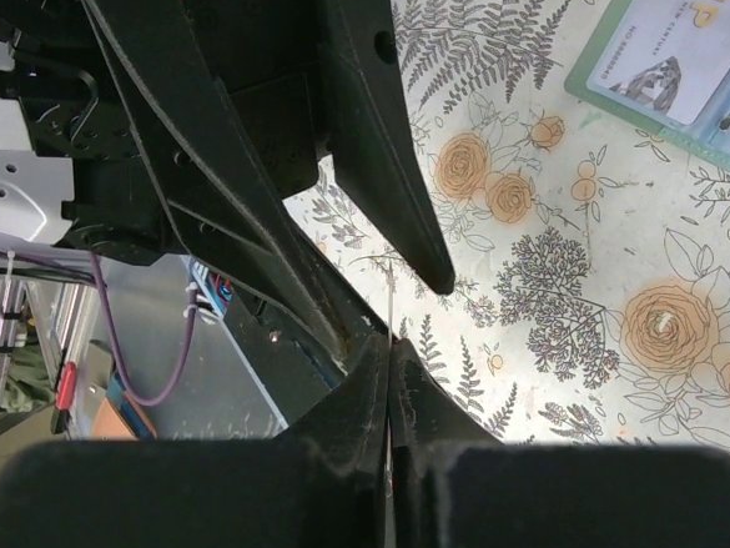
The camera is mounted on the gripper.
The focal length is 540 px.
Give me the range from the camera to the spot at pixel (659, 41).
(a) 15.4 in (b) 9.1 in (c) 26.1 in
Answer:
(b)
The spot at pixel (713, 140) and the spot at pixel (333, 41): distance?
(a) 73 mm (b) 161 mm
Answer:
(b)
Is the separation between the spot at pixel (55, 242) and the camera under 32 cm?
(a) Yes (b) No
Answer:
(b)
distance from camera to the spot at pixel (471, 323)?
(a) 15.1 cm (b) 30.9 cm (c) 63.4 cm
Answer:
(b)
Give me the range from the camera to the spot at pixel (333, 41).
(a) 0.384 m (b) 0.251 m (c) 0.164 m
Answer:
(c)
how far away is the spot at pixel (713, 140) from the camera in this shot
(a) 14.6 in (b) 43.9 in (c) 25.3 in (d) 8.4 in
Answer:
(d)
